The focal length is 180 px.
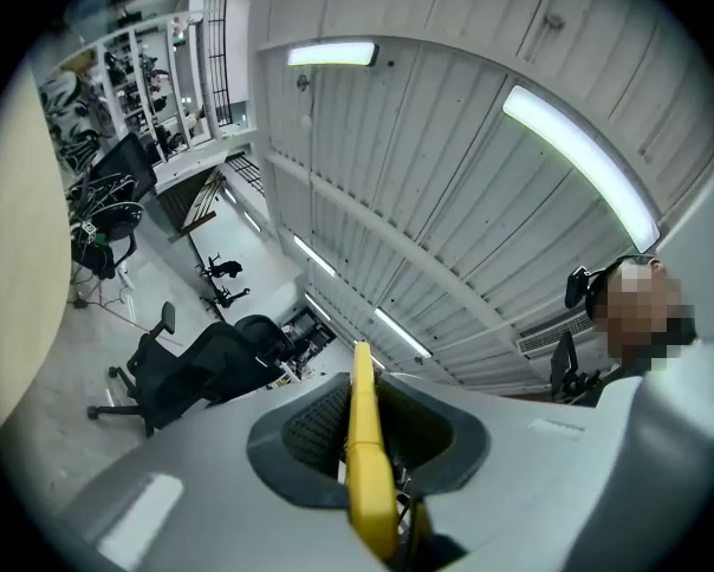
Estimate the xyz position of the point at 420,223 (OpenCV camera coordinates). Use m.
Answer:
(0.688, -0.681, 1.827)

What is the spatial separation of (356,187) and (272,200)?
2.637 meters

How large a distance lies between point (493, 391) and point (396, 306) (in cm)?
212.7

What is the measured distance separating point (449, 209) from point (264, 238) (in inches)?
203.02

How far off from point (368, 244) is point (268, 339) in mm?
2173

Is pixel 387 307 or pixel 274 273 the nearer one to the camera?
pixel 387 307

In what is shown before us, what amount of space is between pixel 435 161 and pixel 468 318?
6.209 ft

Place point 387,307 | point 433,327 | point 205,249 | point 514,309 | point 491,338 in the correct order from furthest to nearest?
point 205,249
point 387,307
point 433,327
point 491,338
point 514,309

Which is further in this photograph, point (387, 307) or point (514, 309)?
point (387, 307)

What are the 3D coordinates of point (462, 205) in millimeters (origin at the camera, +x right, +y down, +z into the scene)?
(947, -732, 1380)

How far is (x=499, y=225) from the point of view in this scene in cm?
124.0

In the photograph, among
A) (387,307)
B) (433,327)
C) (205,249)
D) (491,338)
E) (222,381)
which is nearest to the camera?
(222,381)

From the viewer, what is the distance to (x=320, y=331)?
512.1 cm

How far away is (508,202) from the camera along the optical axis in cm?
108.0

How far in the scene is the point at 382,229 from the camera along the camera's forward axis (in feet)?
6.803

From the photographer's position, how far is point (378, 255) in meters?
2.647

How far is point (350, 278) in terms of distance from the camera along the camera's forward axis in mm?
3683

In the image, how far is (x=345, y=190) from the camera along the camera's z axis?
7.430ft

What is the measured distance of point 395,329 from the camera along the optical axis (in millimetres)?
2826

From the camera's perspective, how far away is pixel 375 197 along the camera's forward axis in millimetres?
2021

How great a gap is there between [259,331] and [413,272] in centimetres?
204.3

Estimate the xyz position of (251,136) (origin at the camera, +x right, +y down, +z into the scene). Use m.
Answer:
(-1.866, -2.608, 2.317)

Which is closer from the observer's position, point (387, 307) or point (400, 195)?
point (400, 195)
